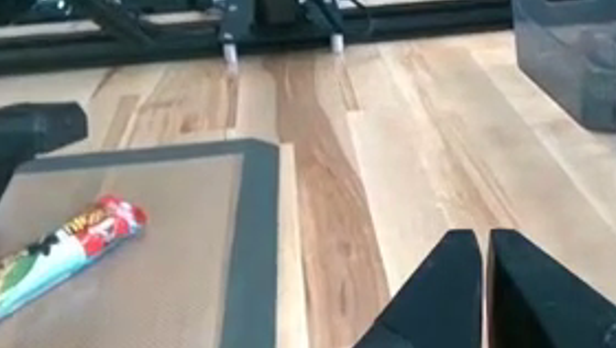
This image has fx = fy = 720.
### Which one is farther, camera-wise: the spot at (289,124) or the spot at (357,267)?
spot at (289,124)

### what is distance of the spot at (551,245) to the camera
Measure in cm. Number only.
38.9

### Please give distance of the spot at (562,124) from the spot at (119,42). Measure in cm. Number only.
46.6

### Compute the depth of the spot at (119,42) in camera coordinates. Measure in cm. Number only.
76.6

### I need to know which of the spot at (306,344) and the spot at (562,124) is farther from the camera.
spot at (562,124)

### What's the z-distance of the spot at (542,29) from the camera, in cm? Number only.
56.8

